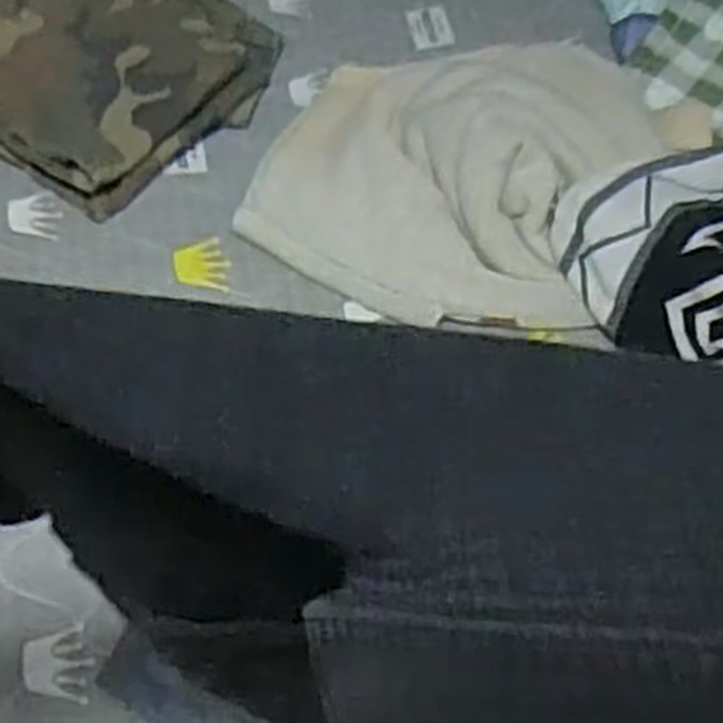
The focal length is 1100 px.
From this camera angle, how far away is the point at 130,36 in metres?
1.16

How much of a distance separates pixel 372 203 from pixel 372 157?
56mm

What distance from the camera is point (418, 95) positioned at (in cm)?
117.9

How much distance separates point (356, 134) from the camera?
115.3 centimetres

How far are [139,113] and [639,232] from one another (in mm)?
518

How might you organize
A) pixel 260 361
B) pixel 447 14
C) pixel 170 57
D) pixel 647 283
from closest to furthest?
pixel 260 361
pixel 647 283
pixel 170 57
pixel 447 14

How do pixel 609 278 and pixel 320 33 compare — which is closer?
pixel 609 278

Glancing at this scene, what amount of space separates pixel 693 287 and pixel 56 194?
0.64 meters

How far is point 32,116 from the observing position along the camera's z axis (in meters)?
1.08

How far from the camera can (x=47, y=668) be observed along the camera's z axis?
2.836 feet

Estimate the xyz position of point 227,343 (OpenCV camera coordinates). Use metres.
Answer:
(-0.031, -0.004, 0.251)

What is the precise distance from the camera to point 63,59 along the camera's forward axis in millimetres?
1122

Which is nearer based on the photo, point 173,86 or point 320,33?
point 173,86

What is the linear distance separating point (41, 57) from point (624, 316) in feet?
2.10

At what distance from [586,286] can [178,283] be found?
40.3 cm

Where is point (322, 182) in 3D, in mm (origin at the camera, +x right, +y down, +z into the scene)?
(-40, -184, 1128)

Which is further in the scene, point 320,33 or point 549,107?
point 320,33

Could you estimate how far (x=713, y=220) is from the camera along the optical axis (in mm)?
1072

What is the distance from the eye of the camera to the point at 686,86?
123.6 centimetres

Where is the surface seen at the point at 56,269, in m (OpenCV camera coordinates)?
(-0.304, -0.091, 1.083)

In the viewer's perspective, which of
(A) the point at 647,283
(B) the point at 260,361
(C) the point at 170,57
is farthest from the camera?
(C) the point at 170,57

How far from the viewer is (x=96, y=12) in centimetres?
116.2

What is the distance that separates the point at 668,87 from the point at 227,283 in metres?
0.54
